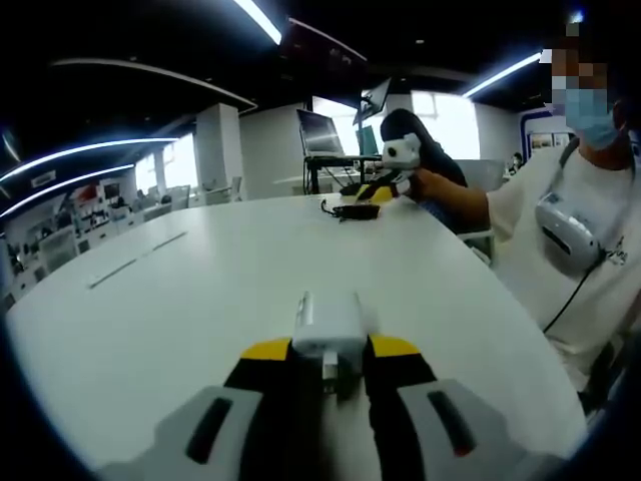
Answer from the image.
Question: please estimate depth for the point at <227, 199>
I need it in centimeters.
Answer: 364.0 centimeters

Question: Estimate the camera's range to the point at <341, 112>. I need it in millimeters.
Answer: 4179 millimeters

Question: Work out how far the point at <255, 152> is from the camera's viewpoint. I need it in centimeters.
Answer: 472.4 centimeters

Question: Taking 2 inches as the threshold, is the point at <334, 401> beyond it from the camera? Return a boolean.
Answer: true

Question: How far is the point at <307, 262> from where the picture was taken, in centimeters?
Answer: 25.0 centimeters

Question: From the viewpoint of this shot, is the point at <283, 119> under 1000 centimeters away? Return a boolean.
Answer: true

